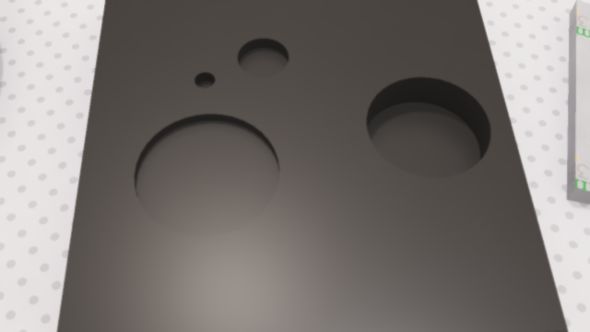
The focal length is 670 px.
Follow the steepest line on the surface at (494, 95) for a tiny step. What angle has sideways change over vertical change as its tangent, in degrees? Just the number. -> 90
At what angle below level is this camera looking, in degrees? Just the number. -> 57
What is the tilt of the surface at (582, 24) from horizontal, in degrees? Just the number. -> 10
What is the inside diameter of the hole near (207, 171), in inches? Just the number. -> 2
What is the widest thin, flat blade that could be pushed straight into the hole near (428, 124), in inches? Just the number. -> 2
